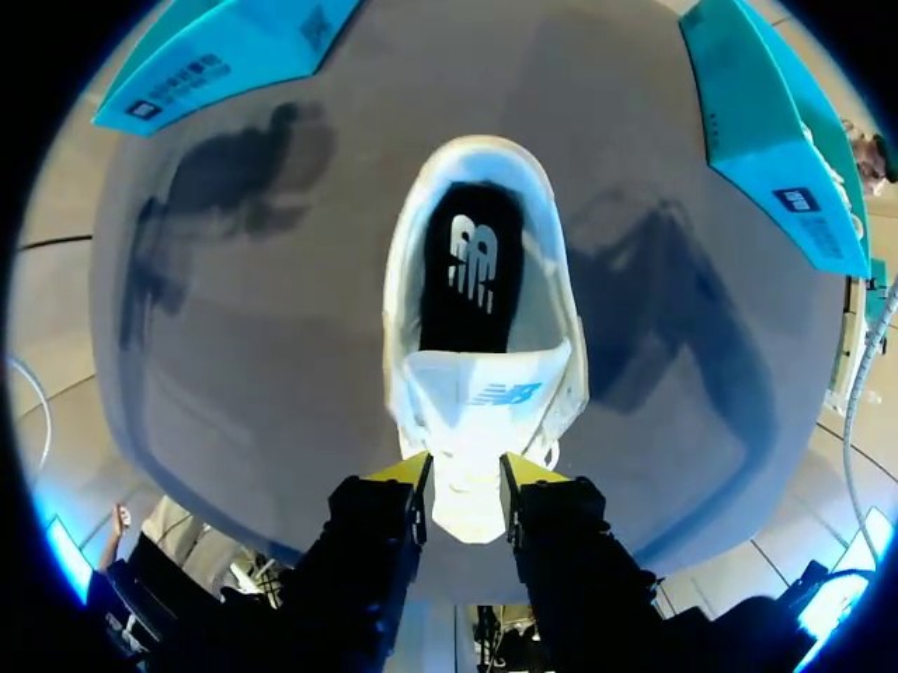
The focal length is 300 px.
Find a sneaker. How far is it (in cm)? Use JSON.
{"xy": [459, 276], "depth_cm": 17.7}
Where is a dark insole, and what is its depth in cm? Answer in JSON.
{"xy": [474, 227], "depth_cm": 16.8}
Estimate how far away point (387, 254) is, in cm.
21.0
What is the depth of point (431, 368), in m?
0.105
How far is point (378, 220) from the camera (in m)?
0.204
